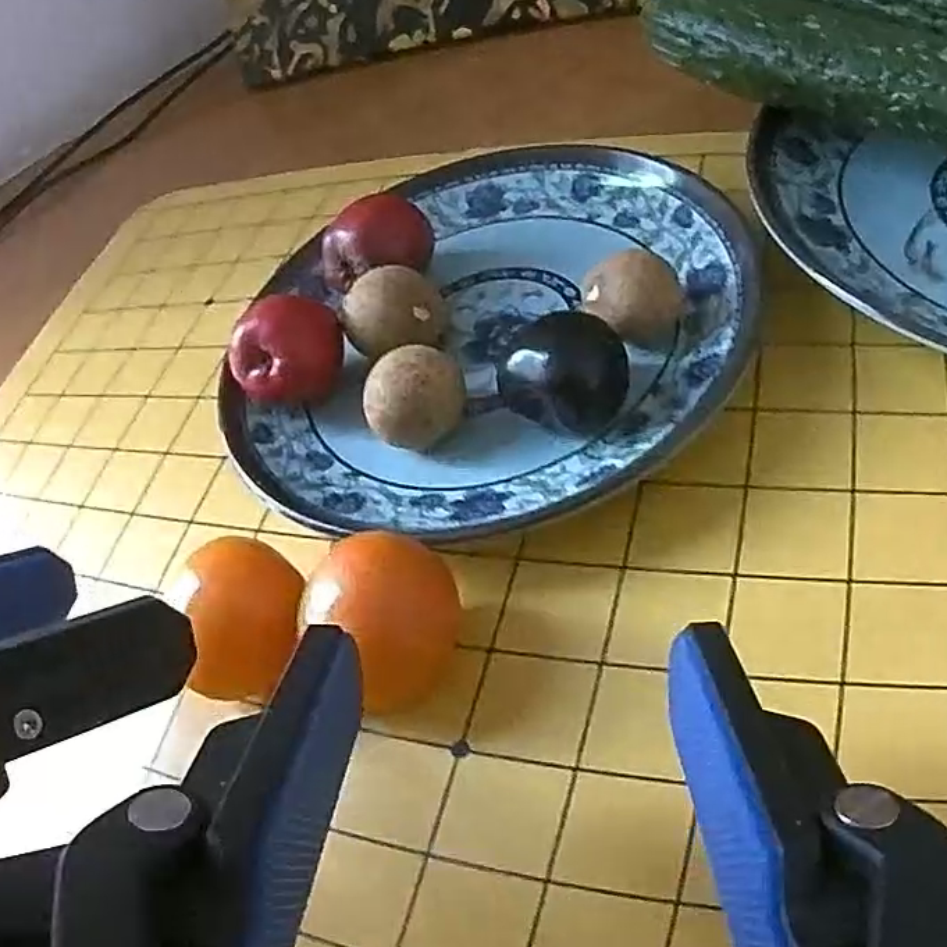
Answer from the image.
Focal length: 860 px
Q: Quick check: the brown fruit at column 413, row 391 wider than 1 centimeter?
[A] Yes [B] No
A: [A]
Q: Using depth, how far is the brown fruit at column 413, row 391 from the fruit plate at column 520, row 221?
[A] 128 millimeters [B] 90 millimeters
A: [B]
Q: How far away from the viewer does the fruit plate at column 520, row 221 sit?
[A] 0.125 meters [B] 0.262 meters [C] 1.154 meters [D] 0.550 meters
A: [B]
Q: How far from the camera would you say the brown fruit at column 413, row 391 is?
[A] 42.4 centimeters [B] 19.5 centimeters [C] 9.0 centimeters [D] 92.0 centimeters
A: [B]
